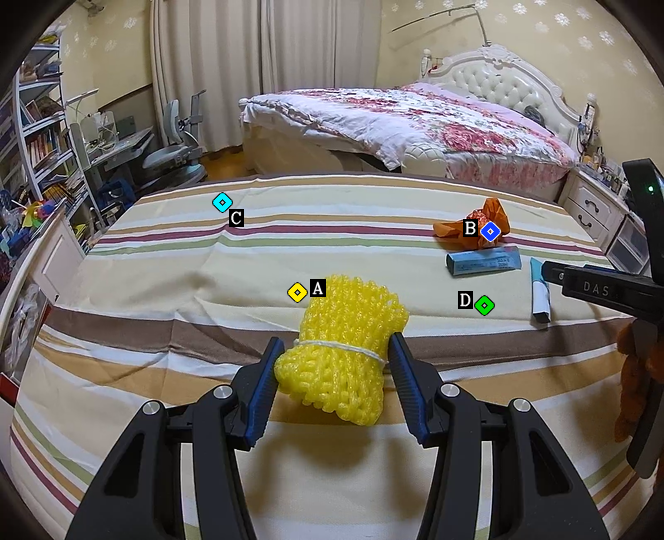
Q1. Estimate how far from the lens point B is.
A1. 7.6 inches

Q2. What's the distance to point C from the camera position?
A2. 11.3 inches

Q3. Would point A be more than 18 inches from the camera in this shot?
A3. No

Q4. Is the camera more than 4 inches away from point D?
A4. Yes

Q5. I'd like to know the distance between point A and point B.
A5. 6.8 inches

